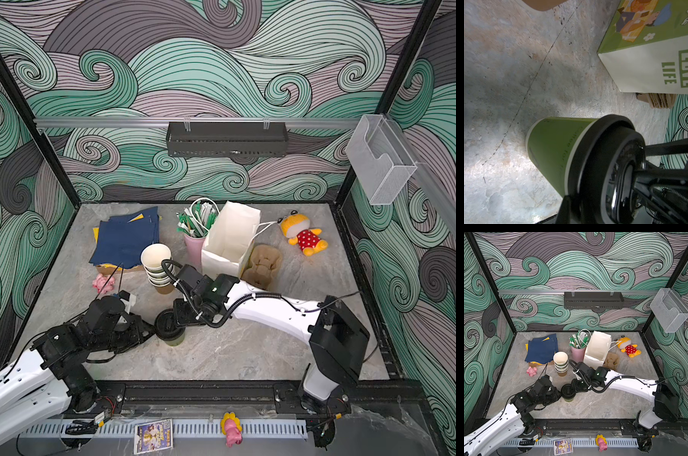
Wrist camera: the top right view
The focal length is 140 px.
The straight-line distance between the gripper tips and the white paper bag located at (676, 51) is 8.0in.
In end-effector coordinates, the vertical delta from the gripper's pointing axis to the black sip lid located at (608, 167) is 1.1in up.
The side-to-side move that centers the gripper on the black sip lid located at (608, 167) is 0.9in right.
